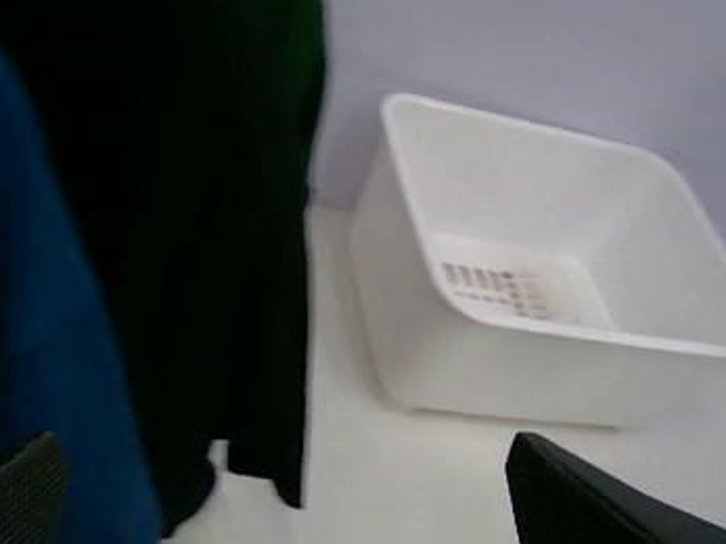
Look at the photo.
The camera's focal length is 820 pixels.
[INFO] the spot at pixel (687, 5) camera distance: 778 millimeters
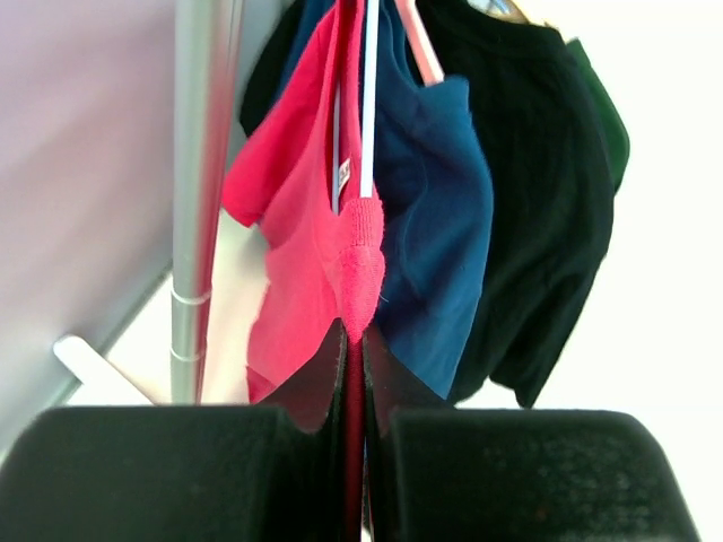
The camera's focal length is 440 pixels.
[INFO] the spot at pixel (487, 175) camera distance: 233 millimeters
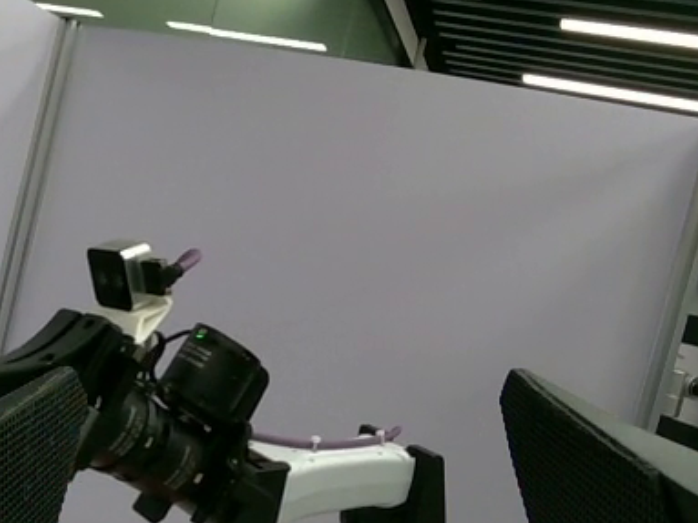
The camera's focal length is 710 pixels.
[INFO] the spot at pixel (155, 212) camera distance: 1168 millimeters
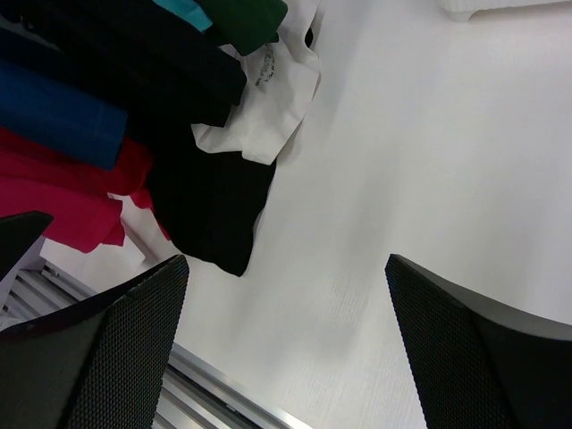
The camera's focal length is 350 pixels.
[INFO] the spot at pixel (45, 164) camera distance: 339 millimeters
